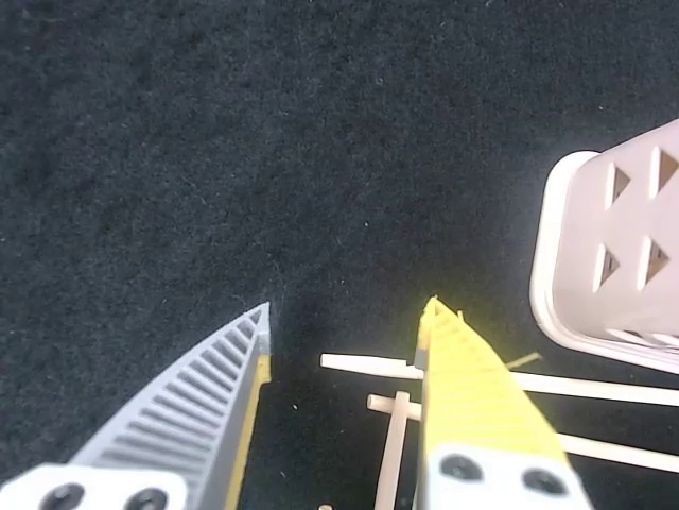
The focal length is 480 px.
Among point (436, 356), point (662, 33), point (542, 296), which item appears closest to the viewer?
point (436, 356)

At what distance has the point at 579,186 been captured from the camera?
16.5 centimetres

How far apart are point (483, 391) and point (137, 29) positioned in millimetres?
147

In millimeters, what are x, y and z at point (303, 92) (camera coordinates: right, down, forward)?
(-8, -53, 164)

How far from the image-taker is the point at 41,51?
0.148 meters

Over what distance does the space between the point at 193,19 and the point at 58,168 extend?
0.065 meters

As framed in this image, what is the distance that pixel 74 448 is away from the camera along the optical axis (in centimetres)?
13.6

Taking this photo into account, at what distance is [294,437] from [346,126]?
0.102m

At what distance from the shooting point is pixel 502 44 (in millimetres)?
183

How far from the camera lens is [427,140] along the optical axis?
171 mm

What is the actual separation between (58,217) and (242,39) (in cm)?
8.1

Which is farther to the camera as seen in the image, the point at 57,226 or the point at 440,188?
the point at 440,188

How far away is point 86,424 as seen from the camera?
0.137 metres

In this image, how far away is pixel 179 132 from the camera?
15.3 centimetres

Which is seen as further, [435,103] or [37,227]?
[435,103]

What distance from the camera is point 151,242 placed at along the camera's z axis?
0.147 meters

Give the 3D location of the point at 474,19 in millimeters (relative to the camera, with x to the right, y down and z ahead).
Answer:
(55, -86, 182)

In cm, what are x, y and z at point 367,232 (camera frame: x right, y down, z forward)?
(1.3, -0.6, 16.1)

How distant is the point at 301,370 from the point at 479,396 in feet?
0.219

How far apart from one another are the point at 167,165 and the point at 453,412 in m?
0.111

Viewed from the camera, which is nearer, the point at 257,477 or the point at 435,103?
the point at 257,477

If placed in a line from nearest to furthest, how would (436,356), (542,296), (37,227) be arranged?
(436,356) → (37,227) → (542,296)

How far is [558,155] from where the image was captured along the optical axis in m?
0.181
